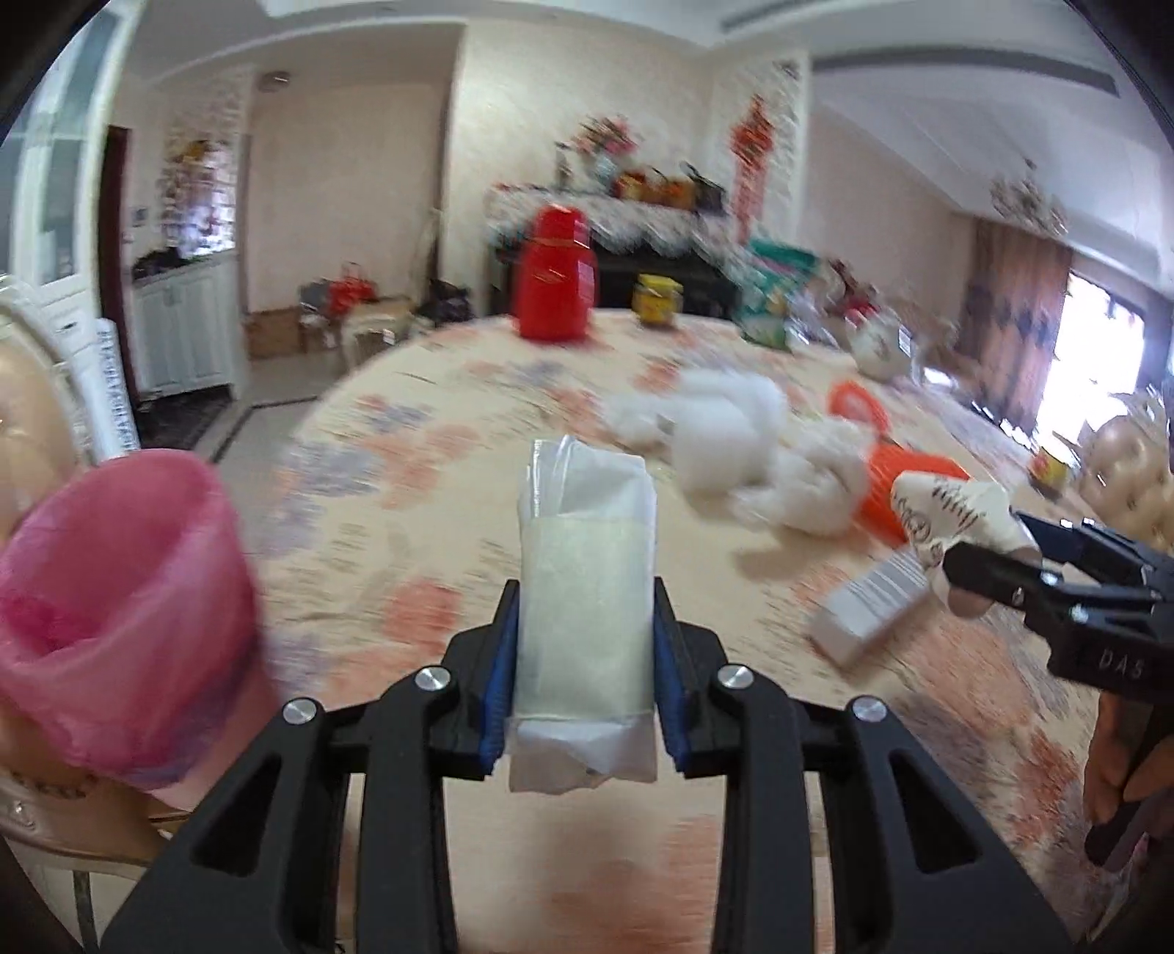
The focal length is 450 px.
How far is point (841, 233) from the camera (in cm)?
319.1
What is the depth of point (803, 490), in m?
0.284
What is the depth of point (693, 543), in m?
0.298
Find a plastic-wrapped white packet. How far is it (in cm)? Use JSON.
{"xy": [580, 723], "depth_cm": 8.8}
